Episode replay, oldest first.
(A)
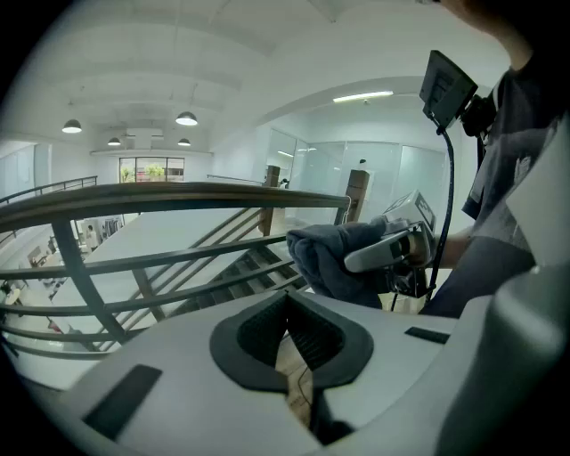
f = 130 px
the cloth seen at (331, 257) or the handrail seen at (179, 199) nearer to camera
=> The cloth, I think.
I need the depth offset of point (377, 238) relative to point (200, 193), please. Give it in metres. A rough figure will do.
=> Something like -0.15 m.
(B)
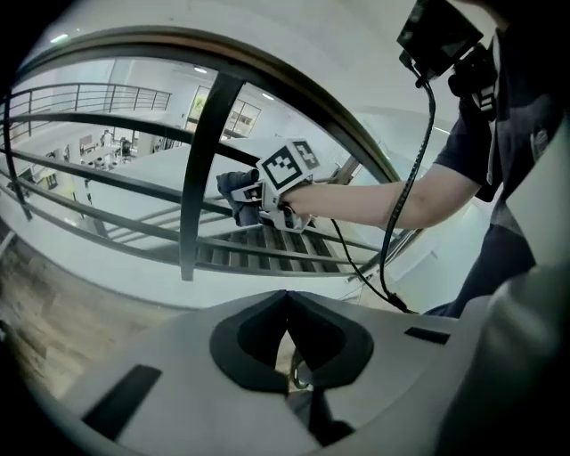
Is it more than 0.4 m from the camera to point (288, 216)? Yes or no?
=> no
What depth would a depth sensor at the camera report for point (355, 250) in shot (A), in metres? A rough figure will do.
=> Depth: 0.15 m.
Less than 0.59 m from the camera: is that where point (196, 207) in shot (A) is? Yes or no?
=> yes
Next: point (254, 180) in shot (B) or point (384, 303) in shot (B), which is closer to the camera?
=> point (254, 180) in shot (B)
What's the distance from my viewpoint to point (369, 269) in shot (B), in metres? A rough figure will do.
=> The depth is 1.10 m.
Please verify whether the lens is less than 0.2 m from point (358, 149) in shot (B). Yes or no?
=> no
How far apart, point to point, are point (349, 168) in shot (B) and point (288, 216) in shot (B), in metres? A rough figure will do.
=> About 2.08 m, straight-line.
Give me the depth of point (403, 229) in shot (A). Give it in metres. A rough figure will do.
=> The camera is 0.15 m from point (403, 229) in shot (A).
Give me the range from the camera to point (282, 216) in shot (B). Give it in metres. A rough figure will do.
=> About 0.26 m.
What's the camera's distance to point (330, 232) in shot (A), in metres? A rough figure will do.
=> Around 0.15 m.
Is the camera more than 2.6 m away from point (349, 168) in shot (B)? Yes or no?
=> no
